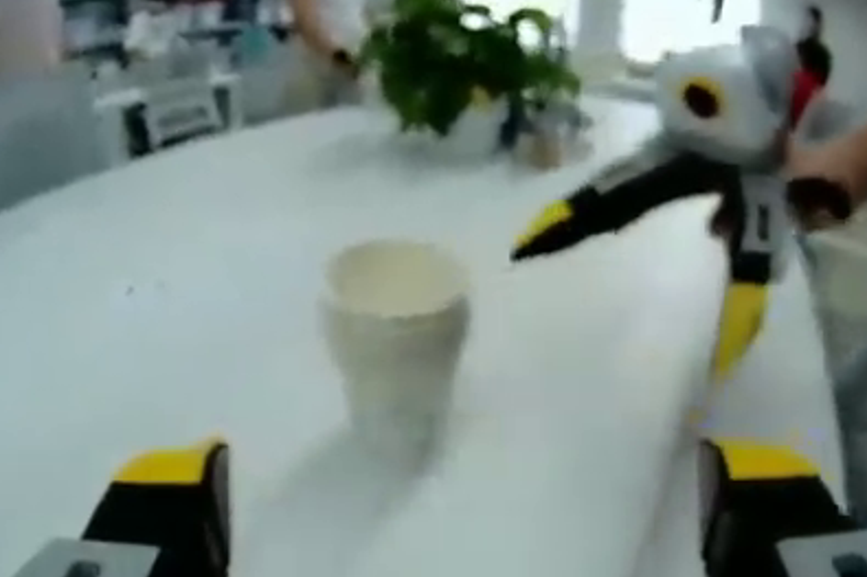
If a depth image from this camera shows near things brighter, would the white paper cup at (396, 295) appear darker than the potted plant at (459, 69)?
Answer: no
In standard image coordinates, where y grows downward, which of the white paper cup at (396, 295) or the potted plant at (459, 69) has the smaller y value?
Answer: the potted plant
